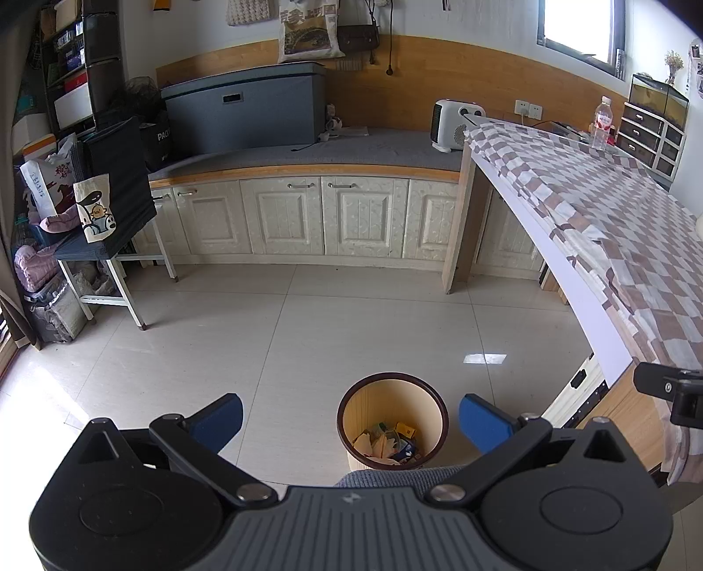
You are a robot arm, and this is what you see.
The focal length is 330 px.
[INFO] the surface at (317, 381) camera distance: 1.05 metres.
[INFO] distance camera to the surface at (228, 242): 1.44 metres.
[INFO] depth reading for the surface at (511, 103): 1.30 metres.
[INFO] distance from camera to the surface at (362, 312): 1.28 metres.
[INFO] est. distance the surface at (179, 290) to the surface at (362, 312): 0.87 metres.
